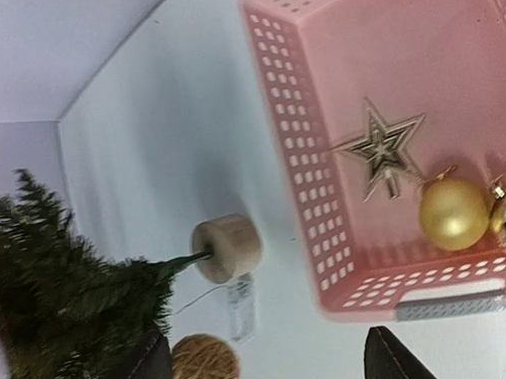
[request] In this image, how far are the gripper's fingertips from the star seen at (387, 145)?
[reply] 0.242 m
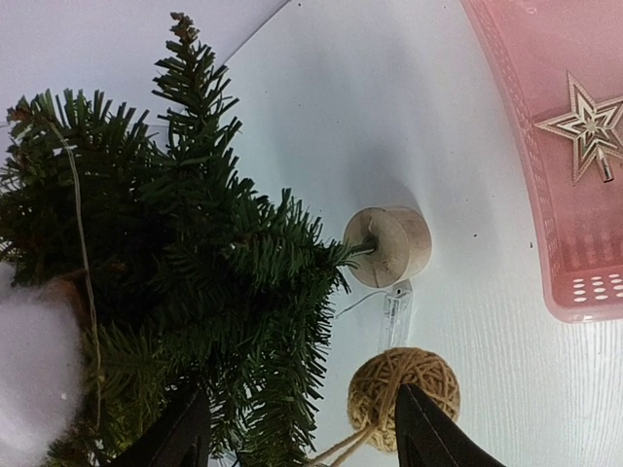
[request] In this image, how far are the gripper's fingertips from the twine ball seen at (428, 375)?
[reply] 0.062 m
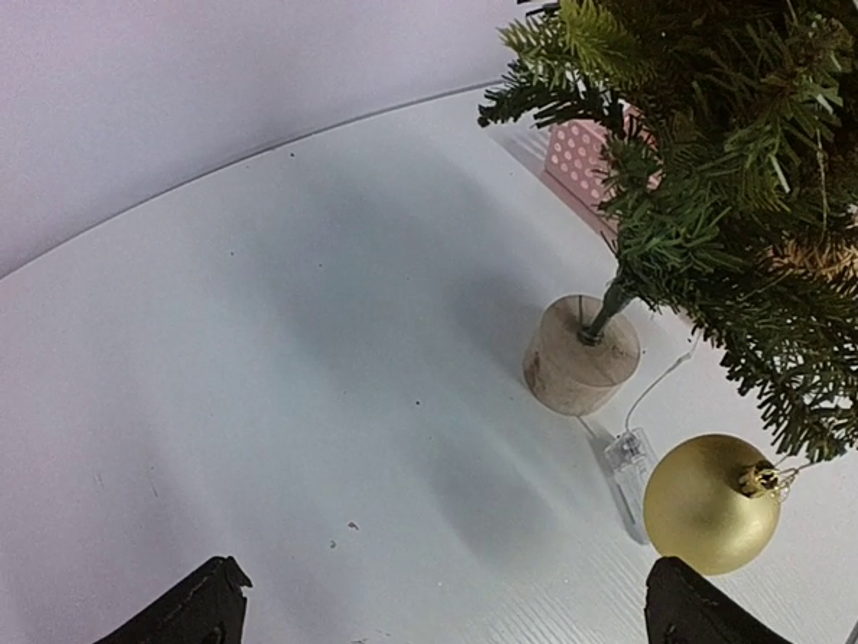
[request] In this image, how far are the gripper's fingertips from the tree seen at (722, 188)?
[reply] 0.124 m
